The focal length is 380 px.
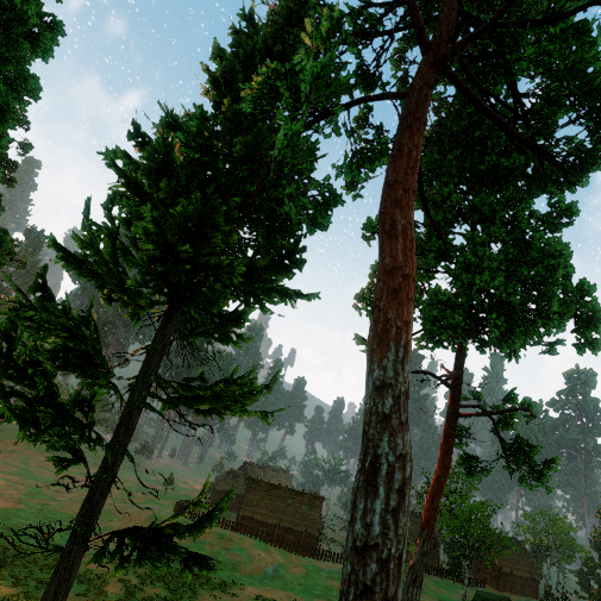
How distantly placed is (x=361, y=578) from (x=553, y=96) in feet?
54.4

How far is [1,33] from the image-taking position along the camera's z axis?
12.5m

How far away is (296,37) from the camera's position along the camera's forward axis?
57.6 feet

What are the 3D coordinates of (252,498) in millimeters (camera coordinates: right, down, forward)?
(-7182, 30419, 56080)

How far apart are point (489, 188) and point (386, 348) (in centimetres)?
1372

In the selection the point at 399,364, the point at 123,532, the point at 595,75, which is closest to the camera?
the point at 399,364

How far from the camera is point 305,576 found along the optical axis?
37.6 meters

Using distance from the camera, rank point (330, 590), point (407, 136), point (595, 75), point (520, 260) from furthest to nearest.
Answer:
point (330, 590) → point (520, 260) → point (595, 75) → point (407, 136)

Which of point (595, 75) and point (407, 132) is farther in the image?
point (595, 75)

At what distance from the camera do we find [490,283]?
13253 millimetres

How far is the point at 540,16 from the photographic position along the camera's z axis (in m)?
13.6

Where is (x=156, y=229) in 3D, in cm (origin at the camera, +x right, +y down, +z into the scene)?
(-408, -197, 1118)

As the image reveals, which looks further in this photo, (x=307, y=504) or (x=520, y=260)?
(x=307, y=504)

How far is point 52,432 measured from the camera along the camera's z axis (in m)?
9.48

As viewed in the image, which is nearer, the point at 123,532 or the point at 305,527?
the point at 123,532

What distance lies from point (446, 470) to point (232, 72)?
19.6 metres

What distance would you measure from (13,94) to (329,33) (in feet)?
35.2

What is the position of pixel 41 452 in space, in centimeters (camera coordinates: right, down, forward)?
(-4326, 2576, 6286)

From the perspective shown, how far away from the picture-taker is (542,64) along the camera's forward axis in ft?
51.2

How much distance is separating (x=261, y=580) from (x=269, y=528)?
2166 cm

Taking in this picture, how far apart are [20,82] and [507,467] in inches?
963

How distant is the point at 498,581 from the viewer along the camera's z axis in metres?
58.1

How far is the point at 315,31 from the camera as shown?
40.3ft
